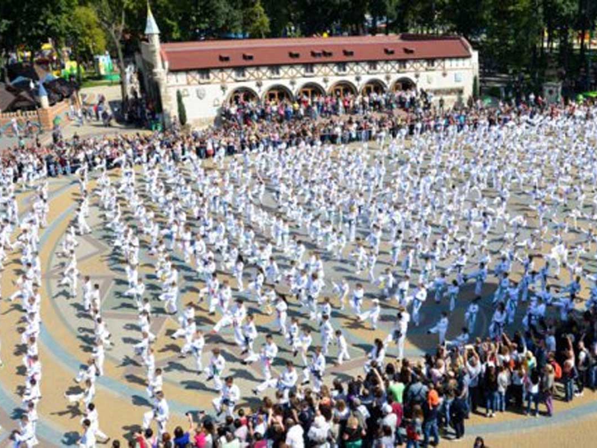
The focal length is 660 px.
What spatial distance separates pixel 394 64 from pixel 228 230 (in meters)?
33.0

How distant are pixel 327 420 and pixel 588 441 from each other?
6.22 meters

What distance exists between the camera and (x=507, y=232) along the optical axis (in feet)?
91.2

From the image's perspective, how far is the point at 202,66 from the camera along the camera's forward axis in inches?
2011

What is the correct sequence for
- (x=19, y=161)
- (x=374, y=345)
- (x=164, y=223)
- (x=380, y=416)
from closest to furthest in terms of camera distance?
(x=380, y=416), (x=374, y=345), (x=164, y=223), (x=19, y=161)

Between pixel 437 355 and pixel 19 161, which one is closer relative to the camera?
pixel 437 355

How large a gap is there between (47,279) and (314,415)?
51.5 feet

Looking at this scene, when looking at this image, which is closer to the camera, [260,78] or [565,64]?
[260,78]

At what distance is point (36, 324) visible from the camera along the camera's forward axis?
1965 centimetres

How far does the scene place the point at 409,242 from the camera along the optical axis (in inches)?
1090

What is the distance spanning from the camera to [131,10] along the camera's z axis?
7690 centimetres

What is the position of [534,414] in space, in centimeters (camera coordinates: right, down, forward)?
(583, 470, 1618)

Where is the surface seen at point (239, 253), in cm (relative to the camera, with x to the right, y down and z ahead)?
(-232, 118, 2590)

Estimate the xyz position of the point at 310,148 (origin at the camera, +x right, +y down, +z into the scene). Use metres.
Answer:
(0.77, -4.76, 41.18)

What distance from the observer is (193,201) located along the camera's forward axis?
31.7m

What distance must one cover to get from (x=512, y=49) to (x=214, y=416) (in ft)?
185

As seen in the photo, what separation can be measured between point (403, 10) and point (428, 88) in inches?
696

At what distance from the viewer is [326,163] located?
3556cm

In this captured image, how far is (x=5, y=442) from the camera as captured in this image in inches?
641

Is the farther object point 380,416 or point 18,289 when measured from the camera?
point 18,289

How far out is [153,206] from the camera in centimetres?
3310

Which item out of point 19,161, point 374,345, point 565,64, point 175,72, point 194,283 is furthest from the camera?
point 565,64

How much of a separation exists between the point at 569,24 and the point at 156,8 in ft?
145
